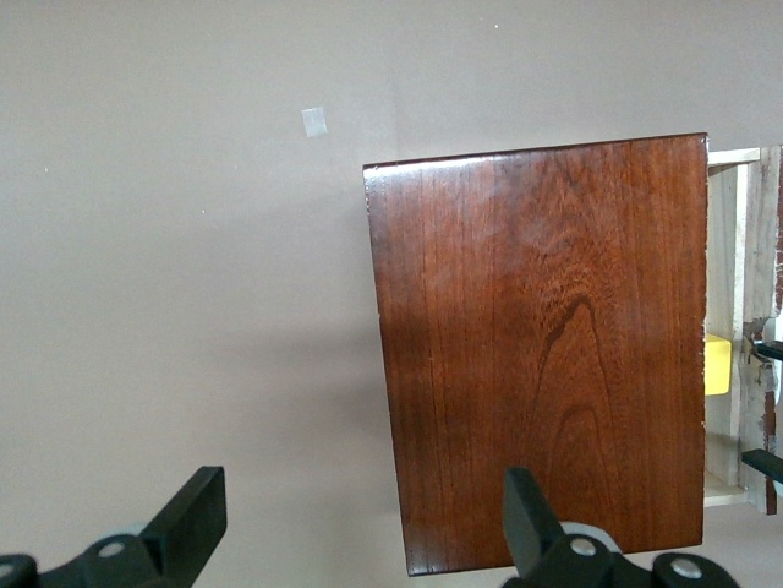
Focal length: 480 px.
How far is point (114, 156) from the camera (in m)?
0.542
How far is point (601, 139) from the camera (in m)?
0.547
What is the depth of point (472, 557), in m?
0.404
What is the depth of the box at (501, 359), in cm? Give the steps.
Actual size ≈ 25.5 cm
Edges: (385, 371), (704, 339)
Size in pixels = √((704 − 385)² + (371 − 339)²) = 321 px
Distance = focal length × actual size / size in pixels = 480 × 25.5 / 321 = 38.1 cm
